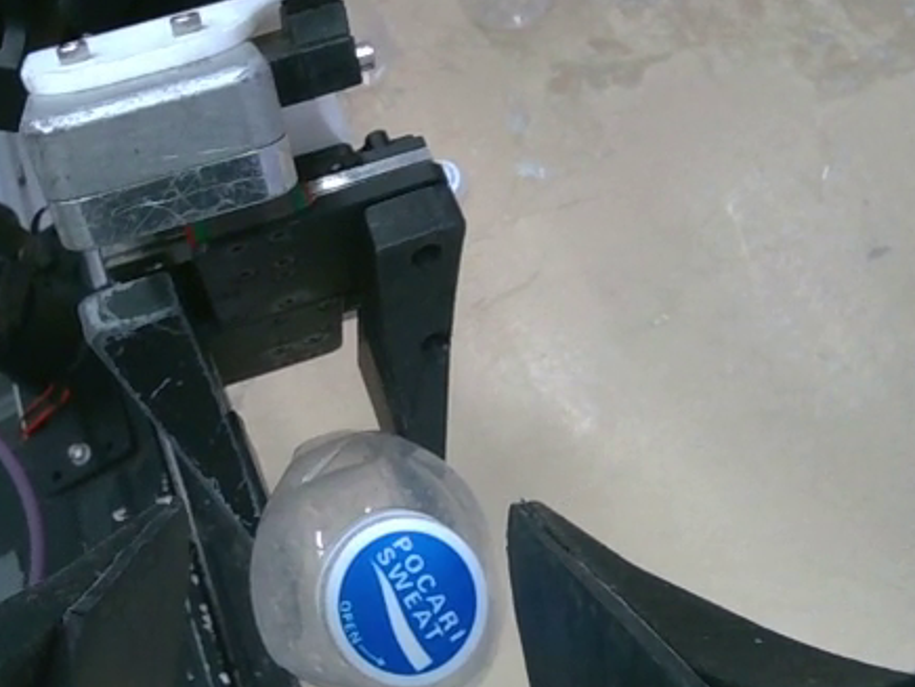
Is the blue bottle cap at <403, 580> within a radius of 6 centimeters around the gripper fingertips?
Yes.
